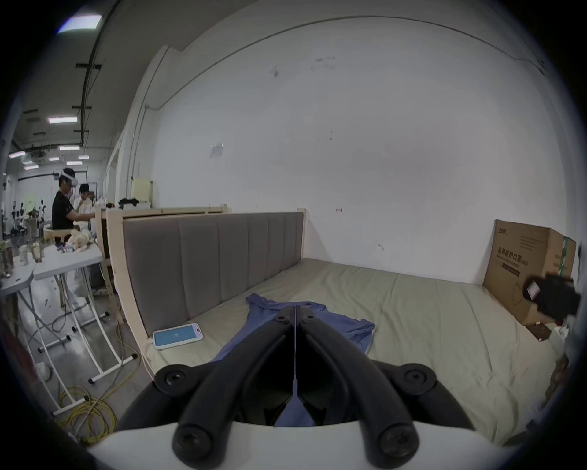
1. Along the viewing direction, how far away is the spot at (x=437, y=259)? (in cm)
94.1 cm
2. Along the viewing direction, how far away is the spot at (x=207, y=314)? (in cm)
54.3 cm
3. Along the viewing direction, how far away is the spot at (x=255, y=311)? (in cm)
58.8 cm
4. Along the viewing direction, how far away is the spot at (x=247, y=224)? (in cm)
72.8 cm
